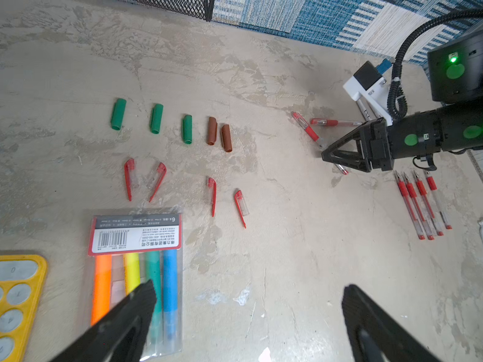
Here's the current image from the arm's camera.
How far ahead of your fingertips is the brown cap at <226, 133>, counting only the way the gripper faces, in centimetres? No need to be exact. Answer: The brown cap at <226, 133> is 26 cm ahead.
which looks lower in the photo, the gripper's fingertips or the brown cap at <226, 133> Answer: The gripper's fingertips are lower in the photo.
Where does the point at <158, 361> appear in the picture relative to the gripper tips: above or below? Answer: The point at <158, 361> appears below the gripper tips in the picture.
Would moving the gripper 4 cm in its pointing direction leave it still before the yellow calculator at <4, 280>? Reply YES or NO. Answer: YES
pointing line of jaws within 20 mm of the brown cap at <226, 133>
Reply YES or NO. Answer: NO
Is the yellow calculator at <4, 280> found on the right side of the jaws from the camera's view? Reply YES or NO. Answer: NO
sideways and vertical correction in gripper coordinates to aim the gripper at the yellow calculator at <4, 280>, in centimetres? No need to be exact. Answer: Shift 22 cm left and 7 cm down.
